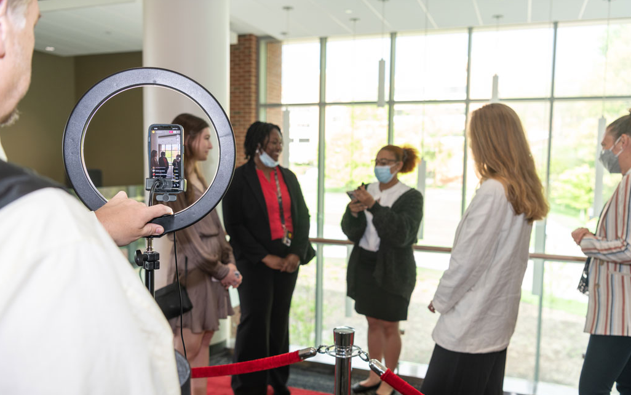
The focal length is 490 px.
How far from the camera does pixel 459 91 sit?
746 cm

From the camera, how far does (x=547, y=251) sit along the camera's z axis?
714cm

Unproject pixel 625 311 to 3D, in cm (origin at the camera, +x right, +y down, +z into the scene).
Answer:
(122, 45, 193)

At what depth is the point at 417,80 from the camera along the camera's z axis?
7604mm

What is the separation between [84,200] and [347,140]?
710 cm

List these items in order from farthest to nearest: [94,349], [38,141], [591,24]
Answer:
[38,141] > [591,24] > [94,349]

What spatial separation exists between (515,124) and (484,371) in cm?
93

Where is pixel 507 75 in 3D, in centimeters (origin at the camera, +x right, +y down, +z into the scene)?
(282, -179, 721)

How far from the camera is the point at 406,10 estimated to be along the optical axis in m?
6.21

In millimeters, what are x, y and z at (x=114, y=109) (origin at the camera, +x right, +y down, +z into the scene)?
(-3851, -1693, 9410)

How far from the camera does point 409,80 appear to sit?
7.63 metres

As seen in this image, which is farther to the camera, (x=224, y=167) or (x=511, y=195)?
(x=511, y=195)

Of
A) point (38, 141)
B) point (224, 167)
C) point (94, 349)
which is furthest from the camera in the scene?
point (38, 141)

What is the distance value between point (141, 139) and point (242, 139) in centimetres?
275

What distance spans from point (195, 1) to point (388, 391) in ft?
9.80

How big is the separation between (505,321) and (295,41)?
7088mm

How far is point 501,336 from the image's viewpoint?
183 centimetres

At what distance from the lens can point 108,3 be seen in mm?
5782

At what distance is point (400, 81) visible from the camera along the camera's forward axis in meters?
7.67

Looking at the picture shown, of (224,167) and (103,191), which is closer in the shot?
(224,167)

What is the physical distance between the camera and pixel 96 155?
9.65 m

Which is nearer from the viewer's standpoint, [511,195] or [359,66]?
[511,195]

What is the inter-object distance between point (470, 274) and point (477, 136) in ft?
1.71
